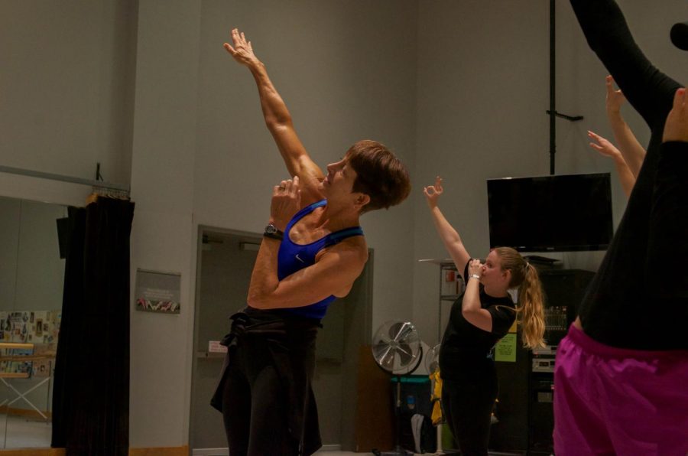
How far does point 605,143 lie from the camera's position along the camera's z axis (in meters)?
2.40

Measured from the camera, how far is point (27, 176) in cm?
666

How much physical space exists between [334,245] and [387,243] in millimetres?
6824

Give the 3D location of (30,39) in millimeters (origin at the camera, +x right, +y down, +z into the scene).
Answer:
(-2634, -1581, 6828)

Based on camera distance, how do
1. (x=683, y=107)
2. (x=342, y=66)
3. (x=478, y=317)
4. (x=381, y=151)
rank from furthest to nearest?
(x=342, y=66) → (x=478, y=317) → (x=381, y=151) → (x=683, y=107)

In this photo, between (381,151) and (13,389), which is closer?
(381,151)

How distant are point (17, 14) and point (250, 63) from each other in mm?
4369

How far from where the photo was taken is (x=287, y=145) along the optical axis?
3084mm

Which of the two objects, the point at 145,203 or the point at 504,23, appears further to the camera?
the point at 504,23

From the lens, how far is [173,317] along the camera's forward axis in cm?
723

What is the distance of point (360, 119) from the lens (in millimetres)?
9375

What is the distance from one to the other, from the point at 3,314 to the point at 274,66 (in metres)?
3.74

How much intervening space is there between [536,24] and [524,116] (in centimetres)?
105

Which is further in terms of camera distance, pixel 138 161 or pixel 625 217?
pixel 138 161

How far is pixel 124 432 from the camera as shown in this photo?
6621 mm

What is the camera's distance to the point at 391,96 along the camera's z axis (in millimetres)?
9766

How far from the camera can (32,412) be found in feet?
21.1

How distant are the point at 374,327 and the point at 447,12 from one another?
13.0ft

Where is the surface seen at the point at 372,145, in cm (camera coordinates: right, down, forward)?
(9, -27, 270)

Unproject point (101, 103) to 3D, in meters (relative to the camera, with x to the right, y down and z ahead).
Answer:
(-2.17, -1.11, 7.26)

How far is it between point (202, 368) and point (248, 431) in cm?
555

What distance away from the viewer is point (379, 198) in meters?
2.72

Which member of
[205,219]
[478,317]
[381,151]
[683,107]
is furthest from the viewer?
[205,219]
